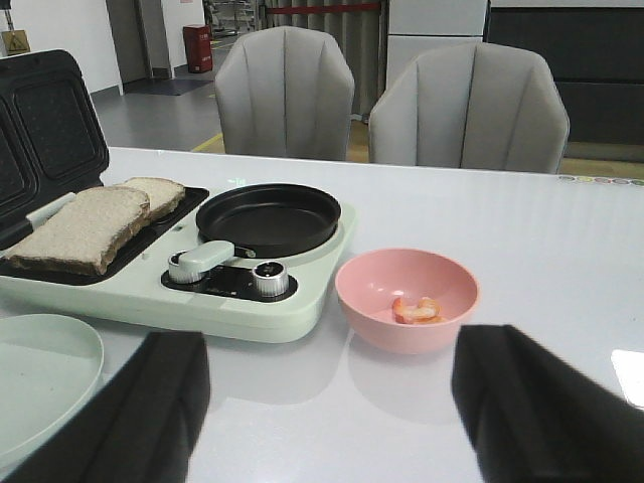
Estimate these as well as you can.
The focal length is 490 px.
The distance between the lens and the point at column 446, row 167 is 1.349 meters.
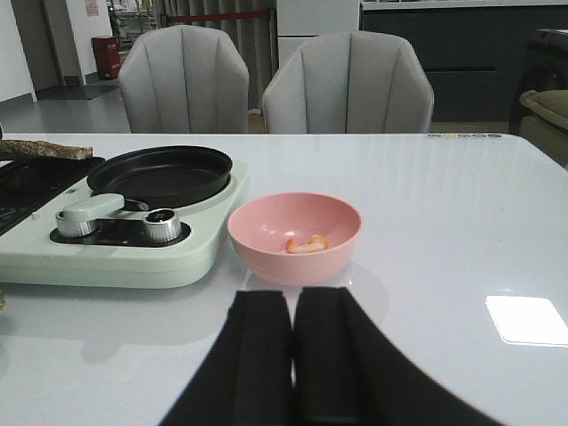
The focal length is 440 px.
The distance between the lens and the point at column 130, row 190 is 0.515 meters.
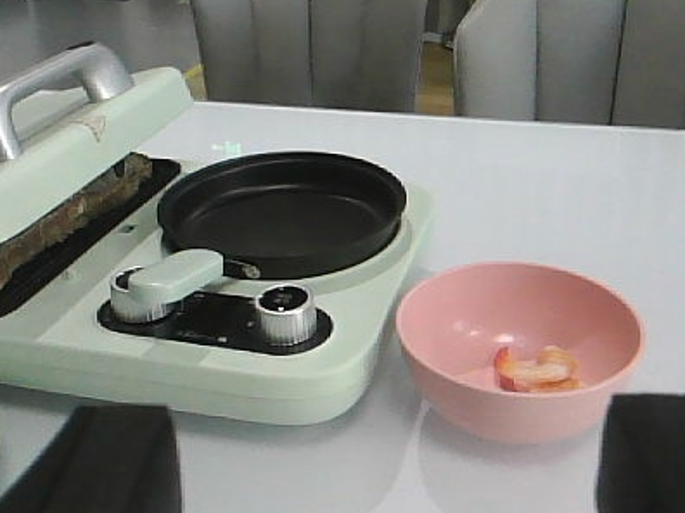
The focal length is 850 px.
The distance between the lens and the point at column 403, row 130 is 0.897 meters.
